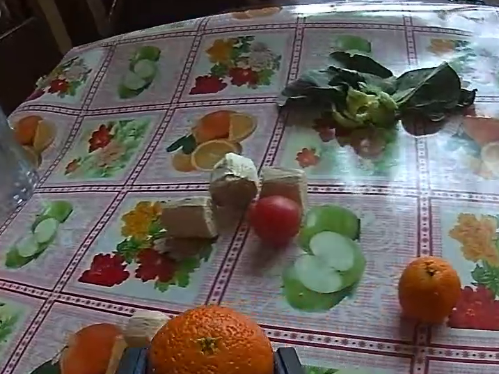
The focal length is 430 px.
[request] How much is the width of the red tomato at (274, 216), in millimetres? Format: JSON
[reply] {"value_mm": 32}
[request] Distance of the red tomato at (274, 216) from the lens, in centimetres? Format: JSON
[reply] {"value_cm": 26.3}
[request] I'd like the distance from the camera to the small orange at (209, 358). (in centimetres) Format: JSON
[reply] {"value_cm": 10.6}
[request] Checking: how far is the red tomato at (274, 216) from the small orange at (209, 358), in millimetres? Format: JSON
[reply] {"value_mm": 170}
